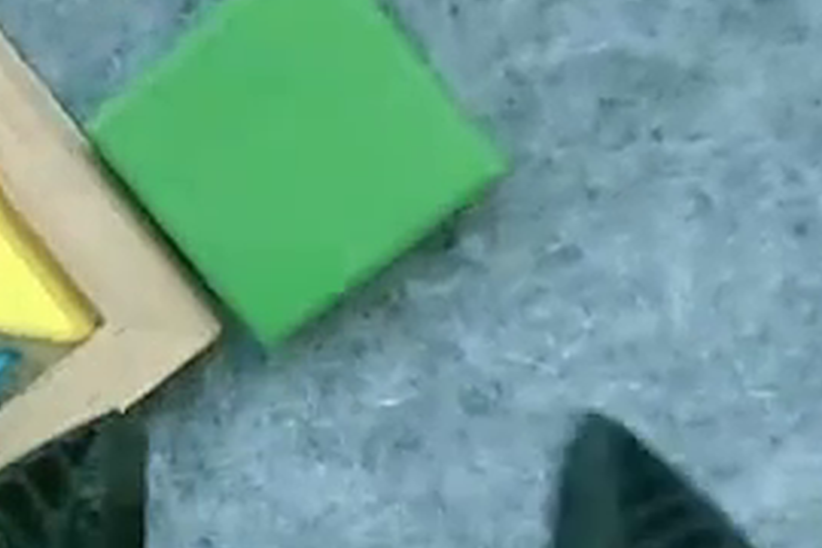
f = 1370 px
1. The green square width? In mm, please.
36
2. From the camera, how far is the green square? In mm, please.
158
